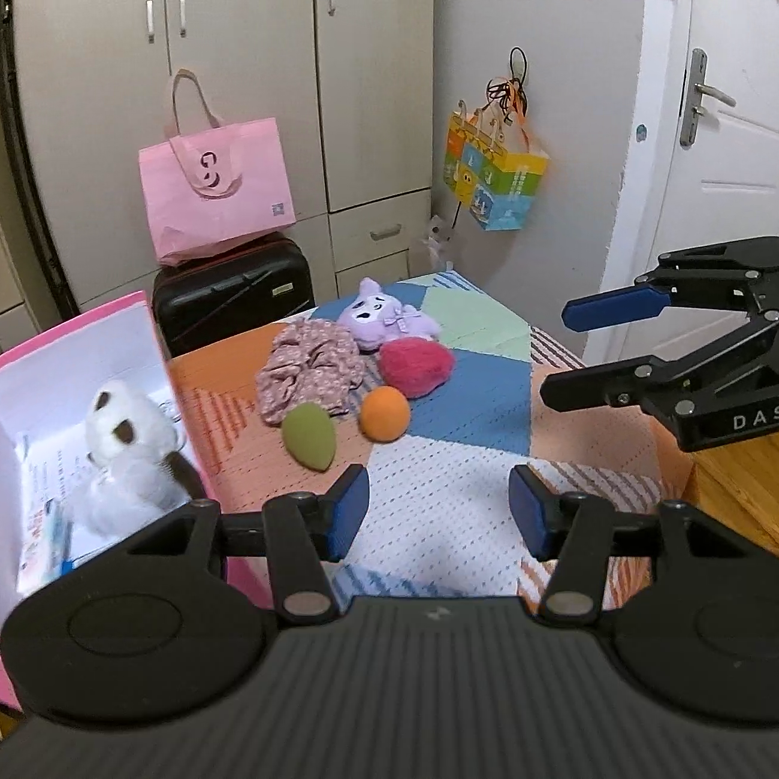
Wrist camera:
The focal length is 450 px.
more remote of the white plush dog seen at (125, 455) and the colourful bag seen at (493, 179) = colourful bag
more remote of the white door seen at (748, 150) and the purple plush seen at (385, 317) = white door
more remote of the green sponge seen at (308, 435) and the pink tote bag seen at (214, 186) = pink tote bag
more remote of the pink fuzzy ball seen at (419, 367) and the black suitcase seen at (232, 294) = black suitcase
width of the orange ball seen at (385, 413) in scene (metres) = 0.041
